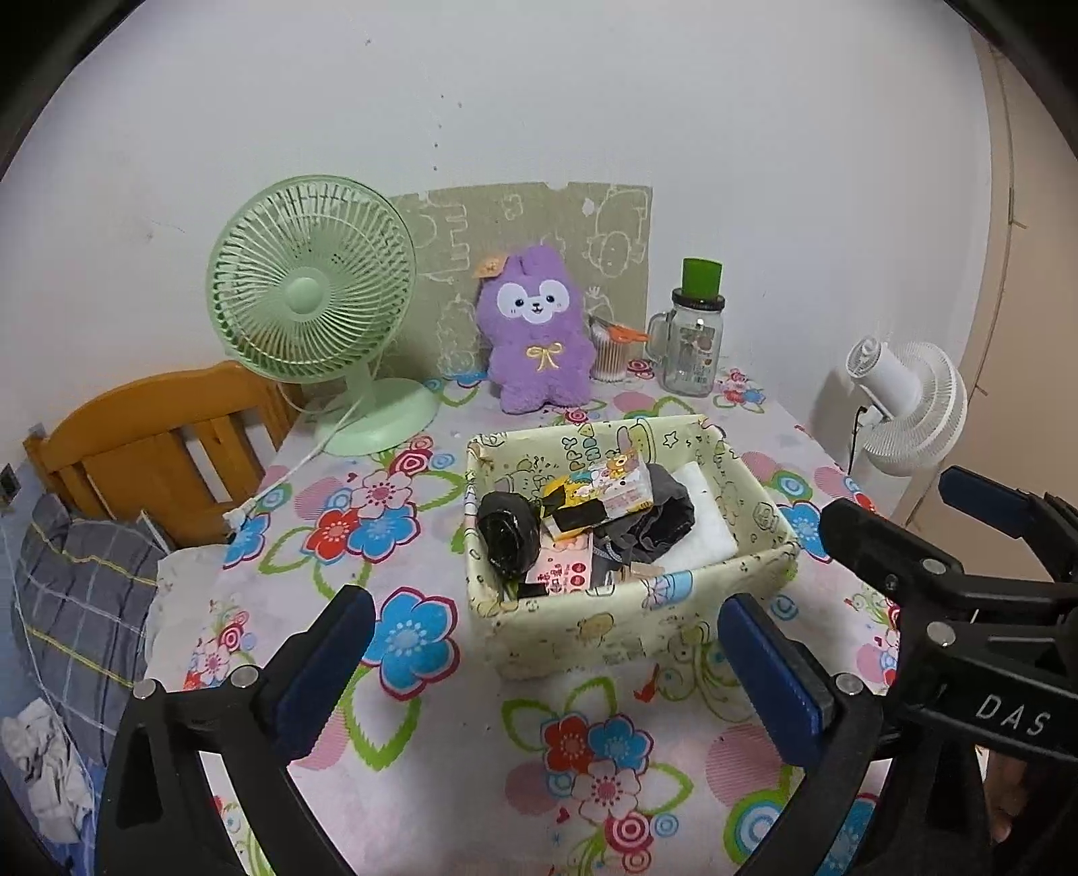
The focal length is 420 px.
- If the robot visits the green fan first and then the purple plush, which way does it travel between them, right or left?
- Right
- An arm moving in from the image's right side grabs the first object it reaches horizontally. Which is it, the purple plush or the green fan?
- The purple plush
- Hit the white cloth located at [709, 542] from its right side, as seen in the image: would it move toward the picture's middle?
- Yes
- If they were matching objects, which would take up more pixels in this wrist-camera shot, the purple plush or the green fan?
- The green fan
